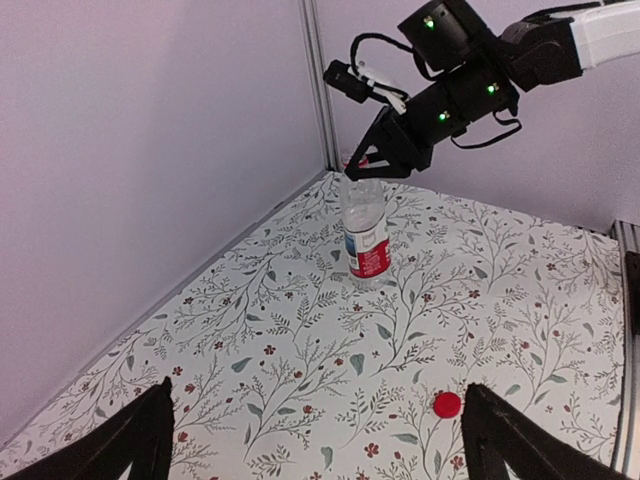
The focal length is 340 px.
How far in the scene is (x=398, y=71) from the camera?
2.211 feet

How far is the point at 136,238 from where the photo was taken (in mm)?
524

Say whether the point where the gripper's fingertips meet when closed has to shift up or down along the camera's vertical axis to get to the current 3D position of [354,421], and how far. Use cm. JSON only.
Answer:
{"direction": "down", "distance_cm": 16.4}

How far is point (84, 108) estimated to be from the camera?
1.295 feet

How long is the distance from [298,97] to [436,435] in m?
0.731

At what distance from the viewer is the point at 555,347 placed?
0.369 metres

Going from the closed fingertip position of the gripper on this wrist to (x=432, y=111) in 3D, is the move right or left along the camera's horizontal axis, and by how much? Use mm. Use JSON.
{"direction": "right", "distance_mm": 114}

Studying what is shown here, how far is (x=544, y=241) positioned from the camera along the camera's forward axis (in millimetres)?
537

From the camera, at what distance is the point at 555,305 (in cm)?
42.3

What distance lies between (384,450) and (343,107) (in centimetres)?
74.5

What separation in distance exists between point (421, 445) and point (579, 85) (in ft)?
2.121

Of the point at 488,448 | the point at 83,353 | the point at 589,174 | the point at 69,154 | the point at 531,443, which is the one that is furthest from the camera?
the point at 589,174

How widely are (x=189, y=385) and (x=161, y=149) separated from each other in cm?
37.7

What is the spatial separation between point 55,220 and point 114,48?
0.893 feet

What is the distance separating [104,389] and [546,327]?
0.663 meters

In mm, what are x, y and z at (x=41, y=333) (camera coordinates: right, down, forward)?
(-432, 154, 400)

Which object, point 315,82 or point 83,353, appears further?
point 315,82

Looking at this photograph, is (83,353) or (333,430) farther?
(83,353)

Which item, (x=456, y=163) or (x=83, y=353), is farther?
(x=456, y=163)

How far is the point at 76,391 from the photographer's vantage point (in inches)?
16.46

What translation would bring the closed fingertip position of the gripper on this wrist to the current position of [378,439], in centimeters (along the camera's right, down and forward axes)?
(6.9, 17.6, 23.8)

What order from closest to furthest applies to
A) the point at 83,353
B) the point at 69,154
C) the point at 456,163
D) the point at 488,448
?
1. the point at 488,448
2. the point at 69,154
3. the point at 83,353
4. the point at 456,163

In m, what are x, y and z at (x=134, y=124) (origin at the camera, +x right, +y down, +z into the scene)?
(-0.289, -0.176, 0.470)

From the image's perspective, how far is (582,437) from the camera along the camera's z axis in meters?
0.263

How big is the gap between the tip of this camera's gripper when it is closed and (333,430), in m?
0.310

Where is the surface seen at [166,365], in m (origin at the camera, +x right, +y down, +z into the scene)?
(-0.225, 0.195, 0.454)

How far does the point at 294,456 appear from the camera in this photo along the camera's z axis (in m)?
0.329
